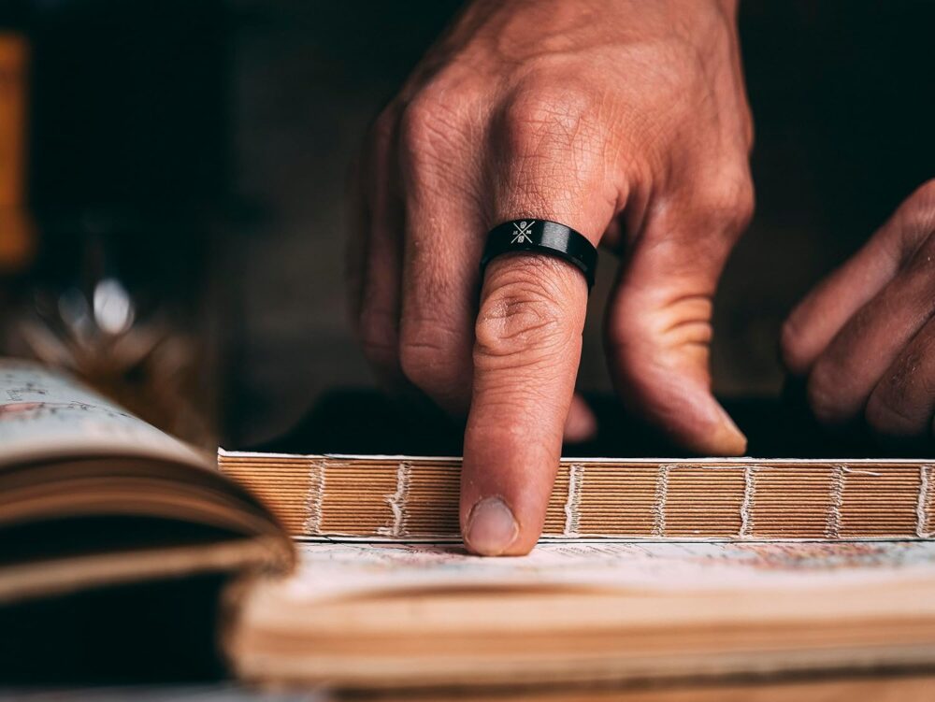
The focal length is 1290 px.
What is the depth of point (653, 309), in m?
0.290
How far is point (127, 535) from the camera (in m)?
0.188
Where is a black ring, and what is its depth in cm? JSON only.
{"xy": [541, 244], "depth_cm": 25.3}
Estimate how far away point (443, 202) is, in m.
0.279
